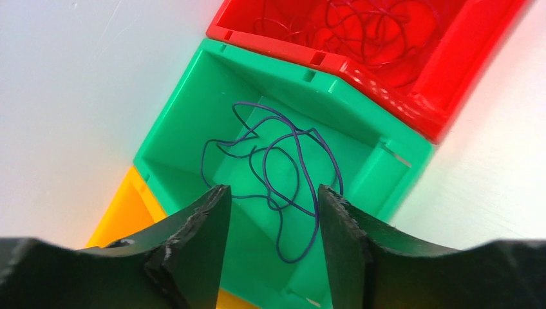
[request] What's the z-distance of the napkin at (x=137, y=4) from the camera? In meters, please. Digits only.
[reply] no napkin in this image
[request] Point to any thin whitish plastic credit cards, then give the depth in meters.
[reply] not in this picture
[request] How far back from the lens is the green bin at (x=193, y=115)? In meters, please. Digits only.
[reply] 0.237
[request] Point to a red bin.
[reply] (x=443, y=96)
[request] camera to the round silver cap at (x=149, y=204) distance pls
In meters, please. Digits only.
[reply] round silver cap not found
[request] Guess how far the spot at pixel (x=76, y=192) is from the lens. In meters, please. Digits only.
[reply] 0.218
